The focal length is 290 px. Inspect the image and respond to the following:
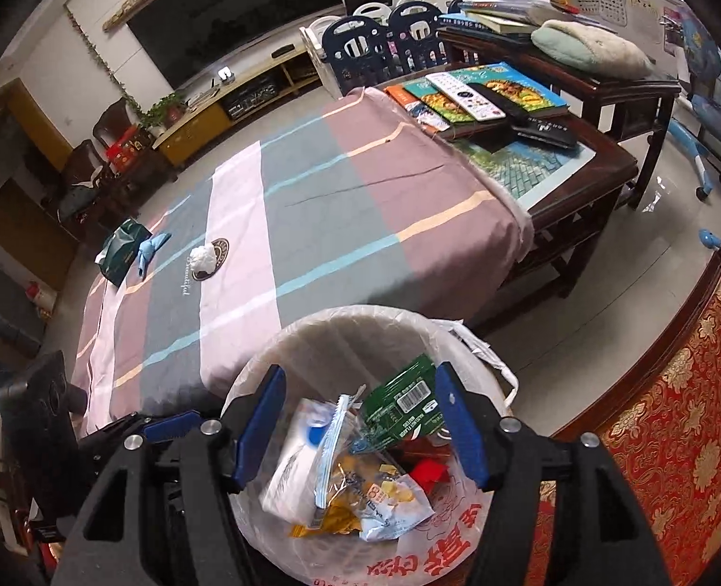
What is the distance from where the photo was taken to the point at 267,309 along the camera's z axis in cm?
32.8

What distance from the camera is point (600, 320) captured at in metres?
0.572

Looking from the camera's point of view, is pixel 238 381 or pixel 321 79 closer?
pixel 238 381

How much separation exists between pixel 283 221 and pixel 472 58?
0.683m

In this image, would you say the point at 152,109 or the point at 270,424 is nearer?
the point at 270,424

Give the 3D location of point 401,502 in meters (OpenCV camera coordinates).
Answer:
(0.037, 0.194, 0.218)

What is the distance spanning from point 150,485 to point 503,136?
494 millimetres

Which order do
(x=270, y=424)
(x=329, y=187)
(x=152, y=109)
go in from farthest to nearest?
(x=152, y=109) → (x=329, y=187) → (x=270, y=424)

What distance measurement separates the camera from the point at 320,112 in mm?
561

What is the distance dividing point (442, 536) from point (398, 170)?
0.424 m

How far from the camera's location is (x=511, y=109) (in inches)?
12.78

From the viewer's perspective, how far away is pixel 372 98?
49.9cm

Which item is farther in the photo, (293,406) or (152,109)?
(152,109)

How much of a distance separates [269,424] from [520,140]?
1.507ft

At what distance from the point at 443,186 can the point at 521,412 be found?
0.534 meters

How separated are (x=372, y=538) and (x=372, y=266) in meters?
0.284

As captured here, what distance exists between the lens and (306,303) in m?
0.315

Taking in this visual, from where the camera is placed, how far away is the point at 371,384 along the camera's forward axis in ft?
1.142

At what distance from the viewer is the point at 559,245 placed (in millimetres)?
422

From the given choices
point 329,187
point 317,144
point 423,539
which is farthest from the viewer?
point 317,144

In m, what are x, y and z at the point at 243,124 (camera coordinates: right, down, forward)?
(-0.981, -1.411, 2.005)

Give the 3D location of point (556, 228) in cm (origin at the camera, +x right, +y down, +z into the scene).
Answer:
(35.1, -11.6, 42.9)

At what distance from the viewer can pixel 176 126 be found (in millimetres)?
1705
